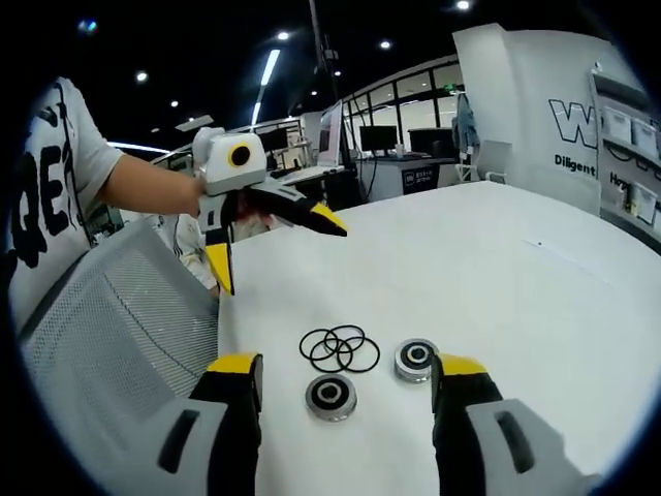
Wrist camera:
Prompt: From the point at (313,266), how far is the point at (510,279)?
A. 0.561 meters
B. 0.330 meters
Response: B

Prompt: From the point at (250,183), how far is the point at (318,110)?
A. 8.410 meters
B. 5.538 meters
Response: B

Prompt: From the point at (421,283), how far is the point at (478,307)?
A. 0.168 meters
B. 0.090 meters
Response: B

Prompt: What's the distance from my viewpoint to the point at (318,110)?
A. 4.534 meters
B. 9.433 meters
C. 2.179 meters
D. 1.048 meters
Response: A

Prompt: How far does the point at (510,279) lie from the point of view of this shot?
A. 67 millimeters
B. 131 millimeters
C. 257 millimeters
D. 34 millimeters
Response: C

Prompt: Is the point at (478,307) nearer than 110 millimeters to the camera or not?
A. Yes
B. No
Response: B

